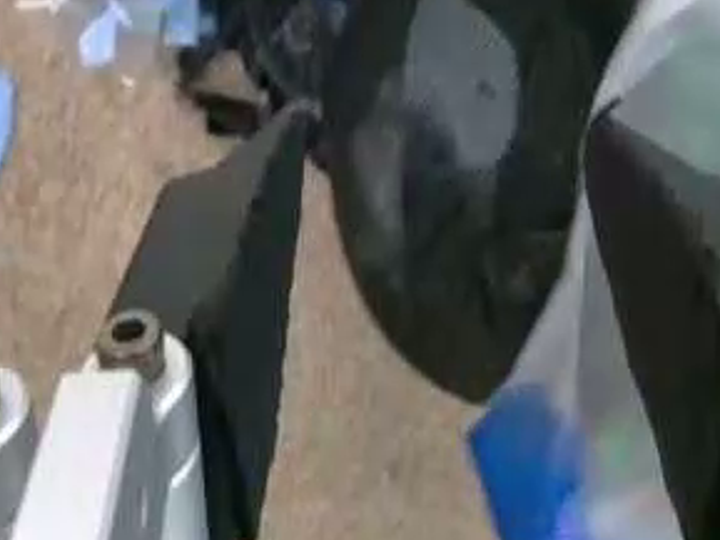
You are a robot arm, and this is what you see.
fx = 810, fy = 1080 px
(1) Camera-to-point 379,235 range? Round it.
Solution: About 0.35 m from the camera.
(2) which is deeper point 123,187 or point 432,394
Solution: That's point 432,394.
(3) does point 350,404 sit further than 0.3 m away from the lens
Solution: yes
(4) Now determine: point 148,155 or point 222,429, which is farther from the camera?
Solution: The farther one is point 148,155.
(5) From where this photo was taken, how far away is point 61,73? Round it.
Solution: Roughly 0.39 m.
